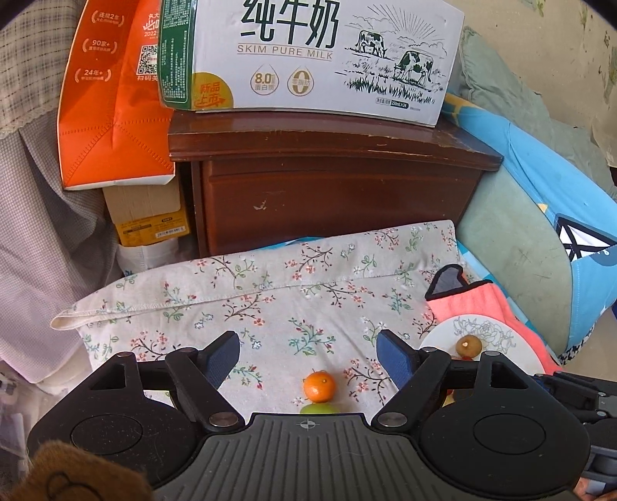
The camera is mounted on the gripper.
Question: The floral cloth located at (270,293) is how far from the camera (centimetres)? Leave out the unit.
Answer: 33.7

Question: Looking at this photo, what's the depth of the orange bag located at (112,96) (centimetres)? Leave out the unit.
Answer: 26.1

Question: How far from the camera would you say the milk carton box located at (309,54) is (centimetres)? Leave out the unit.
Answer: 25.5

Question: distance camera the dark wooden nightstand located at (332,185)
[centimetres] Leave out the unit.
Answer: 33.7

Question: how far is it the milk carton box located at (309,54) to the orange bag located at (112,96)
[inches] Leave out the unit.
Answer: 10.2

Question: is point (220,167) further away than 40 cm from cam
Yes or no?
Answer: No

